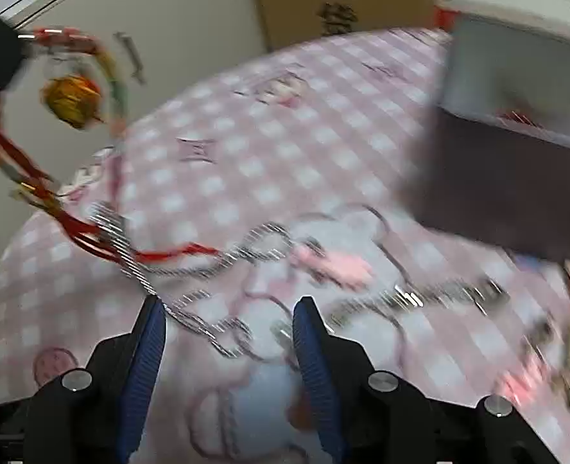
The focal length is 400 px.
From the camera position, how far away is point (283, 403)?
14.2 centimetres

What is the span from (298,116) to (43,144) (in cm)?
51.5

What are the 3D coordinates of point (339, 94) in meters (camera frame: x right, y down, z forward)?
(0.038, -0.090, 0.251)

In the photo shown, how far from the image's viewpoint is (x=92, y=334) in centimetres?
16.8

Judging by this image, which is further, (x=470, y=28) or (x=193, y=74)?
(x=193, y=74)

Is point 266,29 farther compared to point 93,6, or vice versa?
point 266,29

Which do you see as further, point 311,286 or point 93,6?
point 93,6

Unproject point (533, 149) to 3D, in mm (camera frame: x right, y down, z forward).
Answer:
(90, -27, 120)

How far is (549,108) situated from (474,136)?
111 mm

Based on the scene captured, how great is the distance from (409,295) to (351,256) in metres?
0.032

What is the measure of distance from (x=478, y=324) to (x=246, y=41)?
99.7cm

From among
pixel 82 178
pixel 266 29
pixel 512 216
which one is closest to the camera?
pixel 512 216

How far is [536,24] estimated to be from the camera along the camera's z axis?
37.12 inches

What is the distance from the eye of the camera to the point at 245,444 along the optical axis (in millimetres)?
134

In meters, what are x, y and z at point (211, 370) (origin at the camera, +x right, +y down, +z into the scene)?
(-0.029, 0.057, 0.153)

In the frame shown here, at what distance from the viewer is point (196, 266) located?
186 millimetres

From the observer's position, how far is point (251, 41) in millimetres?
985

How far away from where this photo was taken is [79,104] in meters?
0.098

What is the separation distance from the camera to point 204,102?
26.9cm

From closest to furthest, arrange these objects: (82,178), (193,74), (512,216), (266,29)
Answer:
(512,216)
(82,178)
(193,74)
(266,29)

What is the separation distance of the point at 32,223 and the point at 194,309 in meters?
0.137

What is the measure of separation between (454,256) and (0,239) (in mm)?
655

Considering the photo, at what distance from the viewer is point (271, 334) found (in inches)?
6.31
